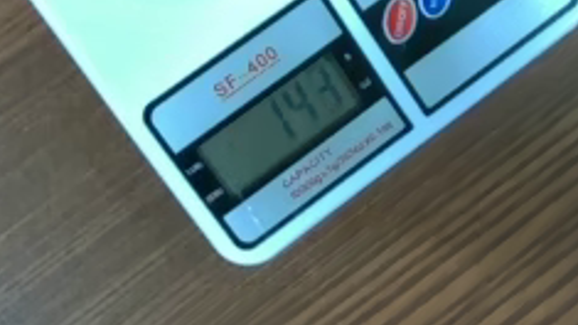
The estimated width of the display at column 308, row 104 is 1.9 centimeters.
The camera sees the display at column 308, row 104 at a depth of 25.2 centimeters.
